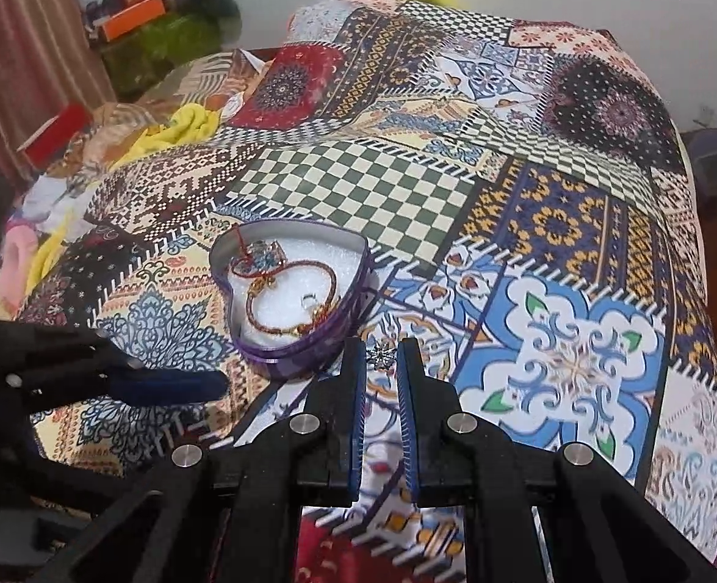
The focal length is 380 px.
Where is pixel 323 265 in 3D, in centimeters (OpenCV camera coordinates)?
(-2.1, -1.6, 22.9)

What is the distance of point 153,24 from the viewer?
3.681 ft

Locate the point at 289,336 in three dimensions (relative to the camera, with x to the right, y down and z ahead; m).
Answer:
(-0.036, 0.024, 0.197)

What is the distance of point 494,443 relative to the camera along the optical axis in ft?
0.240

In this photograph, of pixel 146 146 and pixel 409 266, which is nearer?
pixel 409 266

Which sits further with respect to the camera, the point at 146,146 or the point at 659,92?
the point at 659,92

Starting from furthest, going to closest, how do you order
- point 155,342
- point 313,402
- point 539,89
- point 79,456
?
point 539,89, point 155,342, point 79,456, point 313,402

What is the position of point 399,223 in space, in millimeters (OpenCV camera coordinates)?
(31, -52, 282)

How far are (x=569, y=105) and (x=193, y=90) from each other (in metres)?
1.028

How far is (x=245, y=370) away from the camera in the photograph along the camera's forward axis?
216 mm

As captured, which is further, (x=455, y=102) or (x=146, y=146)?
(x=146, y=146)

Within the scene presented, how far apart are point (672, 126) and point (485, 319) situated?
58.6cm

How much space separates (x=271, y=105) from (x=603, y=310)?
0.606 metres

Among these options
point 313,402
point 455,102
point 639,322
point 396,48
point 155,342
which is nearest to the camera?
point 313,402

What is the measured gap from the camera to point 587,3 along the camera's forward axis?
85.6cm

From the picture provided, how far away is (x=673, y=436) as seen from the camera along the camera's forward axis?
162 mm

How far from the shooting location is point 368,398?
20.2cm

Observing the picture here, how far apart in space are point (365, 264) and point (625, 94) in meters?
0.587

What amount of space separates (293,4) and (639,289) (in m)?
1.716

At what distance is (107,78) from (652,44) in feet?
8.031

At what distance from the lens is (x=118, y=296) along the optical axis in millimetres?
259

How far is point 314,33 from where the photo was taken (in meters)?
0.591

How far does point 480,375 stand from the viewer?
208 mm
